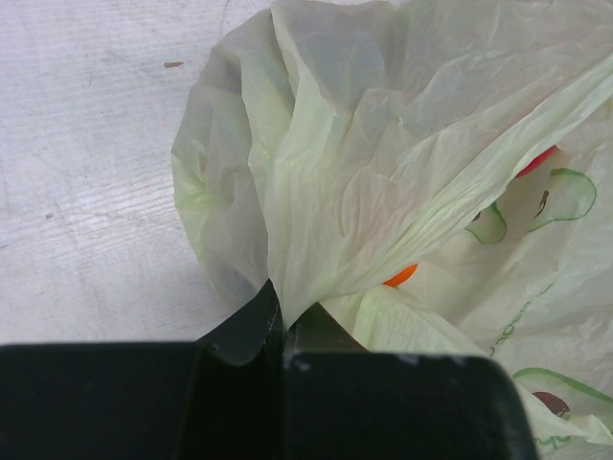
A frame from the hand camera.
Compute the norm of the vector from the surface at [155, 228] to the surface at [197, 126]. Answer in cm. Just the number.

7.1

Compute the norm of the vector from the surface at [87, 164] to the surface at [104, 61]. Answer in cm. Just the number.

6.6

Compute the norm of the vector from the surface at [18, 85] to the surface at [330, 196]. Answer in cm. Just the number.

21.3

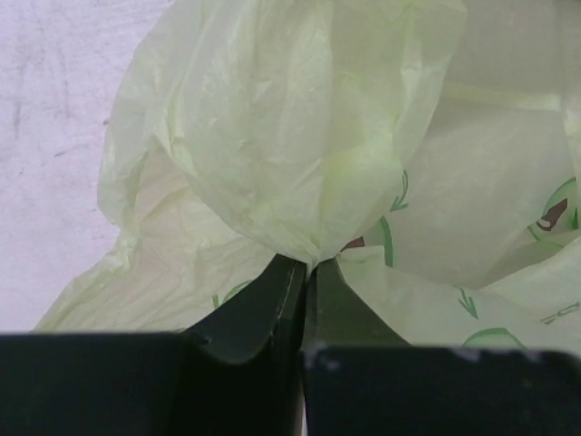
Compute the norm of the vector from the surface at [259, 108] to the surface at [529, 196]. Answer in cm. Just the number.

18.8

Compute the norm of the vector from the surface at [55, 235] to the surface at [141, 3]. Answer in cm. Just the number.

13.1

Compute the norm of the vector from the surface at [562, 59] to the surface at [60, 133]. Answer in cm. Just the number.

26.7

